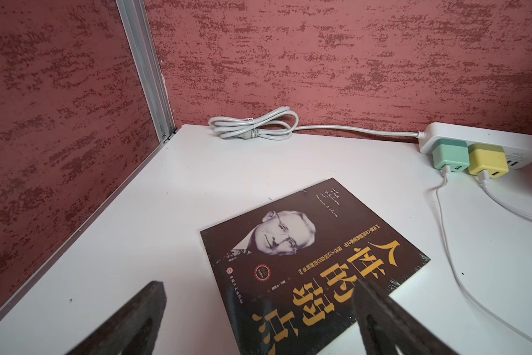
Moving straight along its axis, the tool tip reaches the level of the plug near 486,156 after 0.239 m.
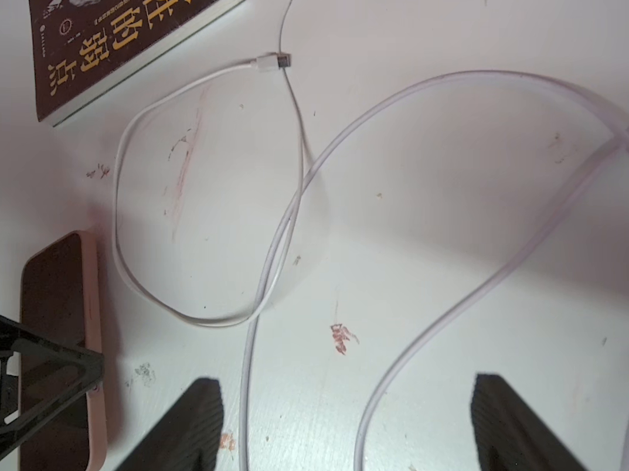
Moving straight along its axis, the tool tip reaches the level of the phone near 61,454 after 0.083 m.
